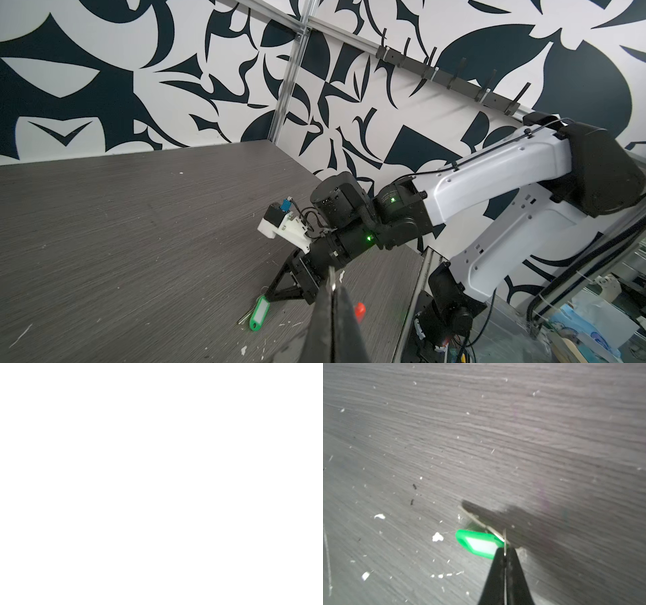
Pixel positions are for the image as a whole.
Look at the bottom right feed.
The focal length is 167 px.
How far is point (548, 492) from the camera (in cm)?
10.7
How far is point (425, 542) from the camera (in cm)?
14.3
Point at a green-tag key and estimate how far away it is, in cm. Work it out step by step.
Position in the image: (479, 544)
Opposite edges: (475, 554), (481, 532)
Size in the image = sqrt((481 - 475)^2 + (554 - 532)^2) = 23 px
True size: about 1.6 cm
Distance from the camera = focal length * true size / size in the image = 167 * 1.6 / 23 = 11.6 cm
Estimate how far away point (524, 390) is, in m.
0.117
